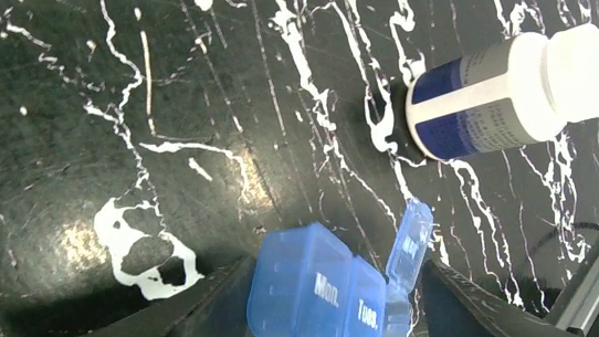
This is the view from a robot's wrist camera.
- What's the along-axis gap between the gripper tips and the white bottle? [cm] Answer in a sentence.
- Along the gripper's pointing direction, the white bottle lies ahead of the fingertips by 7.7 cm.
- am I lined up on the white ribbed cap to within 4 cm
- No.
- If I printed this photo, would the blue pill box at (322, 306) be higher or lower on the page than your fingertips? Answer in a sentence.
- The blue pill box at (322, 306) is lower in the photo.
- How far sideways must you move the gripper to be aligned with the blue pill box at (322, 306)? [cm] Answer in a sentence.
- In the left-right direction, the blue pill box is displaced from the claw by 0.4 cm to the left.
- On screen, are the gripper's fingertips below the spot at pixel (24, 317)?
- No.
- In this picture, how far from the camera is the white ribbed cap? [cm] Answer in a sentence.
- The depth at the white ribbed cap is 17.4 cm.
